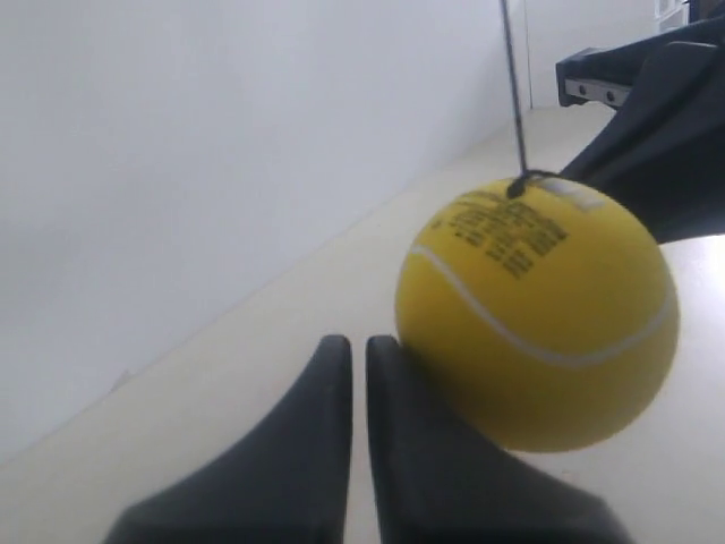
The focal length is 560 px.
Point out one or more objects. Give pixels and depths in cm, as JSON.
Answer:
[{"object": "ball", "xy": [537, 313], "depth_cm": 9.8}]

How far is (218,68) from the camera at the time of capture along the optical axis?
51.3 centimetres

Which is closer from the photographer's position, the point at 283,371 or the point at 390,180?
the point at 283,371

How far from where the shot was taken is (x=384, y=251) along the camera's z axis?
64.7cm

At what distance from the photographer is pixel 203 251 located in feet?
1.791

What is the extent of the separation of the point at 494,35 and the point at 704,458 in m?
0.718

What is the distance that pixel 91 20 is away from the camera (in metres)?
0.421

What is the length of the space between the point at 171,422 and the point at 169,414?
0.012 m

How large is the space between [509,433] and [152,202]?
0.447m

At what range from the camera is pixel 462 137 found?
0.872 m

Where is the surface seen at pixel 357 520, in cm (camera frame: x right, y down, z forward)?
(-0.2, 15.8, 32.5)

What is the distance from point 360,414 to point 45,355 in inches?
10.13

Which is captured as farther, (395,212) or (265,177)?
(395,212)

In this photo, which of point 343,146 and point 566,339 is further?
point 343,146

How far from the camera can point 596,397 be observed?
9.9 centimetres

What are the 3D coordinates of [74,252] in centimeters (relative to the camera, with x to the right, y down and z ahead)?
(-22.8, 0.4, 44.8)

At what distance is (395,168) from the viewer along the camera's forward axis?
0.758 metres

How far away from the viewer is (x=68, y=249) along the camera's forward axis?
17.49 inches
